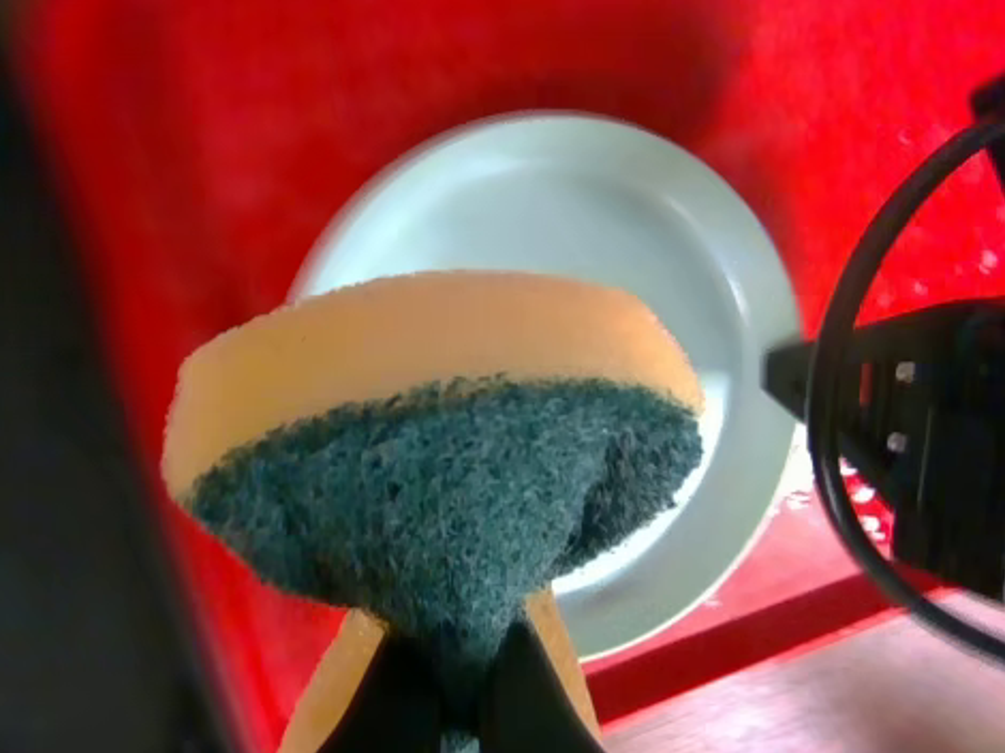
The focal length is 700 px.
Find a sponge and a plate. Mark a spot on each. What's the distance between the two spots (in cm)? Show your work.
Sponge: pixel (435, 426), depth ≈ 6.5 cm
Plate: pixel (559, 193), depth ≈ 23.9 cm
Gap in the image plane ≈ 7.5 cm
Depth gap = 23.9 − 6.5 = 17.4 cm
Straight-line distance = √(gap in the image plane² + depth gap²) = √(7.5² + 17.4²) = 18.9 cm
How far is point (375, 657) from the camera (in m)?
0.074
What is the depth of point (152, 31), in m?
0.204
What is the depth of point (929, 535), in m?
0.176
